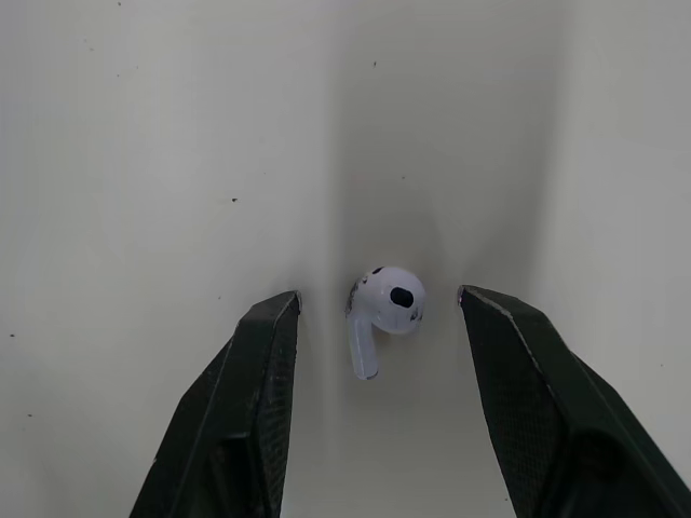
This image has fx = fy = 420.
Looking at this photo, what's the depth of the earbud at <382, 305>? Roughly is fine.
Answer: 10cm
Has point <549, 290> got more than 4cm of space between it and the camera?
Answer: yes
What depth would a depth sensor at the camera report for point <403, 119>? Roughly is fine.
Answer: 9cm
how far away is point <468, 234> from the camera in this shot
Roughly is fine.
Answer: 10cm
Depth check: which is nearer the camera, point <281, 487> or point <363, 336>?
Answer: point <281, 487>
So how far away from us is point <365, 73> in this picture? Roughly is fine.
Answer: 9cm
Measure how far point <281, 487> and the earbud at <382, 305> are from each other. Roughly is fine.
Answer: 4cm
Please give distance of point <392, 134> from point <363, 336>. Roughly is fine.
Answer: 5cm
